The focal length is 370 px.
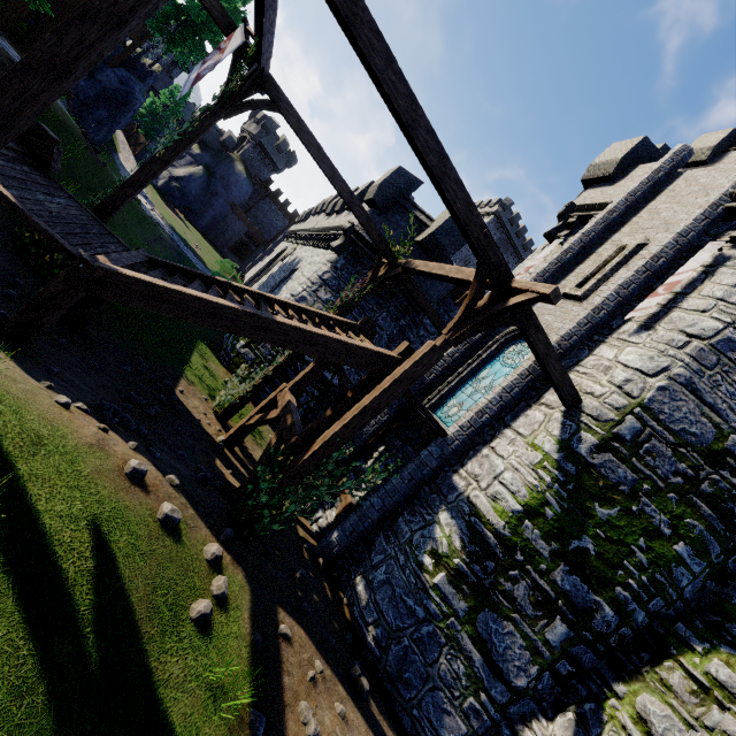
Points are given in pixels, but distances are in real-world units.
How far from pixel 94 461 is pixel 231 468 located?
5.56 m

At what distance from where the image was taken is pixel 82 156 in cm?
1430

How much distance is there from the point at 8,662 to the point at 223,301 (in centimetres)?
518

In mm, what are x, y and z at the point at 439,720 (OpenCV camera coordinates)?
(1380, 6768, 7066)

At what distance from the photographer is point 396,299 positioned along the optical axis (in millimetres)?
16188

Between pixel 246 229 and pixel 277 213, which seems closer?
pixel 246 229

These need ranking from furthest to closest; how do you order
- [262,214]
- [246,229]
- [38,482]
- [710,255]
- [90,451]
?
[262,214], [246,229], [710,255], [90,451], [38,482]

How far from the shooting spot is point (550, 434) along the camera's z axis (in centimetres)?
819

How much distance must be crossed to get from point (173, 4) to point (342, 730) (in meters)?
45.8

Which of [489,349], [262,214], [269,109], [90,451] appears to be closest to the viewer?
[90,451]

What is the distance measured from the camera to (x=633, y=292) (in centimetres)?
918

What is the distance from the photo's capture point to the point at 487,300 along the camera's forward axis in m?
6.73

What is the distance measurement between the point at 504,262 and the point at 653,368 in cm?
433

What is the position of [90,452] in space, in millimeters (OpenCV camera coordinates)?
(-3490, 1062, 4625)

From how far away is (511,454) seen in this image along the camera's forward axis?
8.44 meters

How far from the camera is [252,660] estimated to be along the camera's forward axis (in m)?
4.95

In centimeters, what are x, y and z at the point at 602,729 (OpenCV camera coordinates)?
(408, 631, 642)

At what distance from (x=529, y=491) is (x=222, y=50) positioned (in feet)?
38.2

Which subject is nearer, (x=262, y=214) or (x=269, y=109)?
(x=269, y=109)

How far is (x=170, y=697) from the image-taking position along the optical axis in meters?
3.85

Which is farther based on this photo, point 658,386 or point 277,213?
point 277,213

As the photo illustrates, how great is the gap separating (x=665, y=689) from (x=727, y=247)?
9.39m

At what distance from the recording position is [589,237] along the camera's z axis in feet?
38.7
